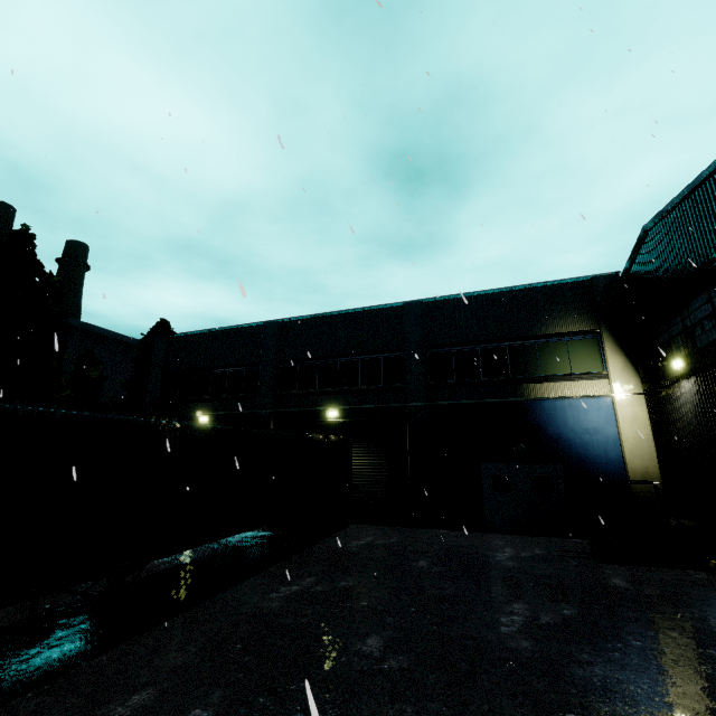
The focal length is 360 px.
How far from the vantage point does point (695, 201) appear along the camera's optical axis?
9703 mm

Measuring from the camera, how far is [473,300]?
1659cm

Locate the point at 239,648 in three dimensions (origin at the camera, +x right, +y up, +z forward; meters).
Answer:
(-1.87, -4.60, 5.68)

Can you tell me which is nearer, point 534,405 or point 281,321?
point 534,405

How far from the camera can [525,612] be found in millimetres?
6953

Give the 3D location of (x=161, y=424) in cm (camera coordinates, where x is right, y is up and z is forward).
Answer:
(-380, -129, 693)

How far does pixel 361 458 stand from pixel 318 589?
877 centimetres

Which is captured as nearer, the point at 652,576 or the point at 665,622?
the point at 665,622

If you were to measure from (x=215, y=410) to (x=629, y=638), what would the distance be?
18.9 metres

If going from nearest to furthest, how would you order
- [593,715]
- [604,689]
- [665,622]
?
[593,715] → [604,689] → [665,622]

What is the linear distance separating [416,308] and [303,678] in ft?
47.6

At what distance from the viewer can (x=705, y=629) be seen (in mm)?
6289

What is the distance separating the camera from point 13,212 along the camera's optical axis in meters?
37.9

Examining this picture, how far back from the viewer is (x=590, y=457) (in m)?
13.6

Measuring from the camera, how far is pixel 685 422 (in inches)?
441

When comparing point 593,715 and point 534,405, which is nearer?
point 593,715

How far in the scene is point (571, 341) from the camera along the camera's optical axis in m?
14.9

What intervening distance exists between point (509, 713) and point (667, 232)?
43.7ft

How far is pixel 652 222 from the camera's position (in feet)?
38.7

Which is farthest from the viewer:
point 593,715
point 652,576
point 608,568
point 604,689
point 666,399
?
point 666,399

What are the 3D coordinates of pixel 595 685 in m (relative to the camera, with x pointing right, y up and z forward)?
(3.17, -4.36, 4.77)

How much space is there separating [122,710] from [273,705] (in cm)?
179

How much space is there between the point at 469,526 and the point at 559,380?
6.94m
